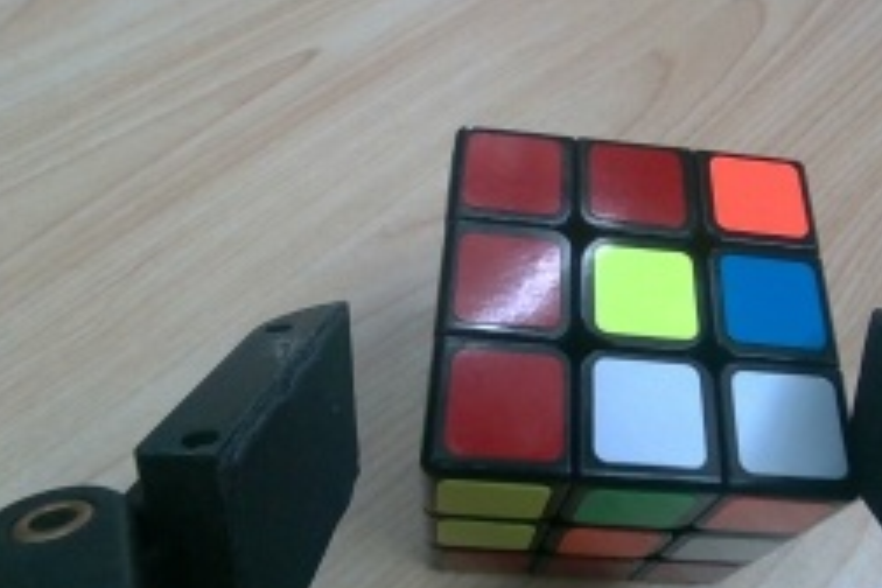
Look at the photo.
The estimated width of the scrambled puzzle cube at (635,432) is 2 in.
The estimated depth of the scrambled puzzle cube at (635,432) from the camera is 4 in.
